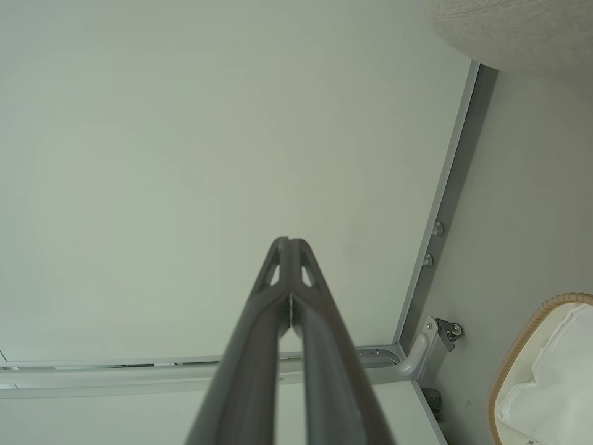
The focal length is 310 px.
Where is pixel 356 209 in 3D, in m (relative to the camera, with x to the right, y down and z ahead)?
(0.140, -0.029, 0.721)

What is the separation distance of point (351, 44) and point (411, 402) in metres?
0.835

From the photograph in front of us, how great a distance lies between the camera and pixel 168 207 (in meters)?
0.655

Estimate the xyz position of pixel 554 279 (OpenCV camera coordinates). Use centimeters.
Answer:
(43.4, 9.5, 52.0)

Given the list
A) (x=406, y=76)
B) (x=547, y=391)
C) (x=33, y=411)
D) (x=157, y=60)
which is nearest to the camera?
(x=547, y=391)

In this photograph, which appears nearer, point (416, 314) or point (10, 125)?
point (10, 125)

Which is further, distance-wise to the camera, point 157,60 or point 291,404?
point 291,404

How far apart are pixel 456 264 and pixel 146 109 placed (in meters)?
0.788

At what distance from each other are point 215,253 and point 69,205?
33.1 cm

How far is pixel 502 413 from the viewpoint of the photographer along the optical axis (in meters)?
0.452

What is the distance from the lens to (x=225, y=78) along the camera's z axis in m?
0.557

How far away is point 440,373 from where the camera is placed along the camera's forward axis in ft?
2.767

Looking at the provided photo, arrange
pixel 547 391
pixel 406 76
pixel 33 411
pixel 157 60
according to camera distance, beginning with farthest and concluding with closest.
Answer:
pixel 33 411
pixel 406 76
pixel 157 60
pixel 547 391

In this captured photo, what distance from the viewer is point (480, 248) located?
2.273 feet

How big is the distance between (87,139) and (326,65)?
486mm

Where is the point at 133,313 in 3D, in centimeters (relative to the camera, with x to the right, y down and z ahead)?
(-43.4, 24.4, 78.1)

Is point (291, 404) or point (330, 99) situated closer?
point (330, 99)

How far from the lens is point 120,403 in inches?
29.56

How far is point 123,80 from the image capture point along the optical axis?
0.532 meters

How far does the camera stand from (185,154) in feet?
2.001

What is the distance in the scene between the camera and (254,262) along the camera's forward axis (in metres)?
0.753

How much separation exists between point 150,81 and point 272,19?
24.8 centimetres

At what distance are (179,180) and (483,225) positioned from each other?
670 millimetres
